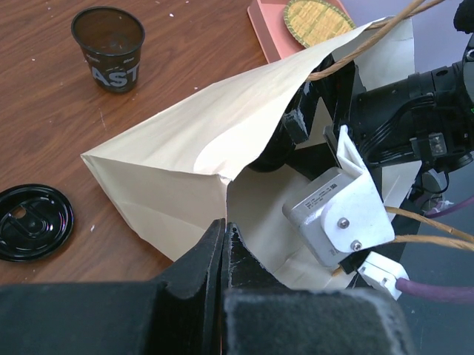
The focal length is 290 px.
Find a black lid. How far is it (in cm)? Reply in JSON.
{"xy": [37, 218], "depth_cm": 33.7}
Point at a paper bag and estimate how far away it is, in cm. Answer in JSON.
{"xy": [165, 171], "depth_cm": 16.3}
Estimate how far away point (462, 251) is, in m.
0.494
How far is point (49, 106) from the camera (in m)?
0.408
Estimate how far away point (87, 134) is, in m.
0.406
